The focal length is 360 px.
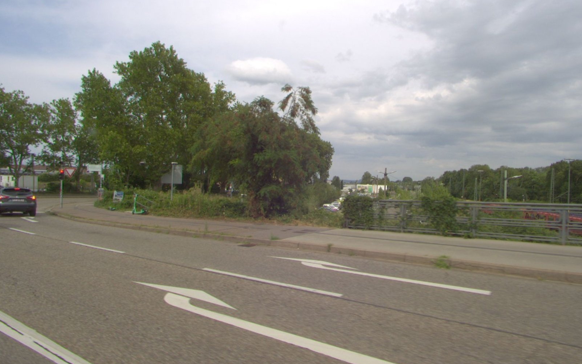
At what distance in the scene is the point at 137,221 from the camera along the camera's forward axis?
54.2 ft

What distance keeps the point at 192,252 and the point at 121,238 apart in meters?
3.97

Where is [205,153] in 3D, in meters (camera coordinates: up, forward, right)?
(1.29, 17.43, -4.04)

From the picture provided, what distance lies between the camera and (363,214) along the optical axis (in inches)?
486

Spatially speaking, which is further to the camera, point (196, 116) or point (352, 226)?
point (196, 116)

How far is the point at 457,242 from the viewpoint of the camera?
9.66m

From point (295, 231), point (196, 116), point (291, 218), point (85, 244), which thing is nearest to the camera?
point (85, 244)

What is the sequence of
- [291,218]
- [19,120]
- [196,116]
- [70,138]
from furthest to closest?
[70,138] > [19,120] > [196,116] > [291,218]

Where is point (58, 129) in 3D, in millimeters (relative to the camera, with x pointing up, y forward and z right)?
(9032, 66642, -41335)

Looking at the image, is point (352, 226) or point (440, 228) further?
point (352, 226)

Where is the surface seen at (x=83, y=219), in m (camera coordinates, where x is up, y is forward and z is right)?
(-1.82, 18.70, -10.41)

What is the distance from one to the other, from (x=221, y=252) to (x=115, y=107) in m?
44.2

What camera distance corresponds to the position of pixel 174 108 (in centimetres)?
5678

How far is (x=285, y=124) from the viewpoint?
51.7 feet

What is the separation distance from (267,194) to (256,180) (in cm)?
86

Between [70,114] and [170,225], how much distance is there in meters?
63.9

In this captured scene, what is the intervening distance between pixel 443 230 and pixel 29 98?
210ft

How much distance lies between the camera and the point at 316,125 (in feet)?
55.2

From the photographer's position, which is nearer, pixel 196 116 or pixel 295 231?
pixel 295 231

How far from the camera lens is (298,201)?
51.8 ft

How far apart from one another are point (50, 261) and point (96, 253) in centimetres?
105

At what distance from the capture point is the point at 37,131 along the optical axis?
6244 centimetres

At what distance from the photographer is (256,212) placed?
16451 millimetres
